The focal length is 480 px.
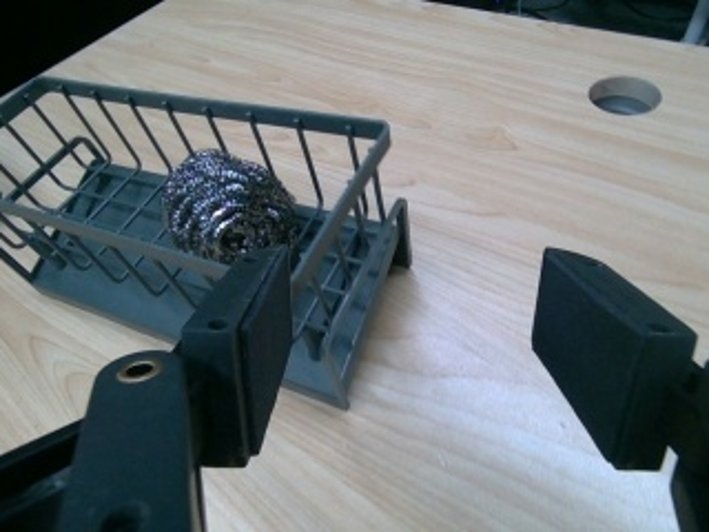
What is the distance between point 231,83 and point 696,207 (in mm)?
387

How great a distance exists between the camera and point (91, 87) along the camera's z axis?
0.28 metres

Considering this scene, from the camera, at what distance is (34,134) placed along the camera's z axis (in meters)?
0.46

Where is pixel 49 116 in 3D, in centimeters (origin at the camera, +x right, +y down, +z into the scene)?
(-28.9, -14.2, 46.8)

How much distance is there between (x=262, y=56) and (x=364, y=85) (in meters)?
0.13

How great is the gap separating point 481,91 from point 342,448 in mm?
292

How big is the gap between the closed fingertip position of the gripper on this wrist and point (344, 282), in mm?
134

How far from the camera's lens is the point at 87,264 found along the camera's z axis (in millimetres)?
304

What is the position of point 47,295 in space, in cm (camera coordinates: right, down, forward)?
(-20.2, 2.0, 32.5)

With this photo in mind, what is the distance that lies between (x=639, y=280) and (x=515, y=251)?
2.65 inches

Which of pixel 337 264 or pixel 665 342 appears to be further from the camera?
pixel 337 264

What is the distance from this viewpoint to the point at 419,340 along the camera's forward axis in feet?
0.84

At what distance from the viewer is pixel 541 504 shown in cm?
19.9

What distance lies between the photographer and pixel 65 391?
277 millimetres

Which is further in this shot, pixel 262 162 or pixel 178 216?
pixel 262 162

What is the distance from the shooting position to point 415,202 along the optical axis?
0.32m

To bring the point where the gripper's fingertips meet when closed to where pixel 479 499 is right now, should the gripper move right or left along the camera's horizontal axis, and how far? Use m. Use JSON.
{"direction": "right", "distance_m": 0.040}

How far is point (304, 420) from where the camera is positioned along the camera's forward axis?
0.790 ft

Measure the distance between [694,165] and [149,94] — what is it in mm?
328

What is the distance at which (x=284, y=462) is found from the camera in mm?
230

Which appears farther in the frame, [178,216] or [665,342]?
[178,216]

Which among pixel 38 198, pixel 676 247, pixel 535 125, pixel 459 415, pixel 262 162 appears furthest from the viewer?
pixel 38 198

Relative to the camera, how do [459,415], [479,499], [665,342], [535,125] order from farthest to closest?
[535,125] > [459,415] > [479,499] > [665,342]

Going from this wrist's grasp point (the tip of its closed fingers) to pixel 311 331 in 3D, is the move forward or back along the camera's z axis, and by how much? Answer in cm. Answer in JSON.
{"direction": "forward", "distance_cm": 11.1}

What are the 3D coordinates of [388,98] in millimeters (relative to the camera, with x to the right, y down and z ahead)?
(29, -138, 395)

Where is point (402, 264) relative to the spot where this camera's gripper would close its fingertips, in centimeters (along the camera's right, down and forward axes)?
(1.5, -0.7, 17.3)

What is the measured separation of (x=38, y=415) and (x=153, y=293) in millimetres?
89
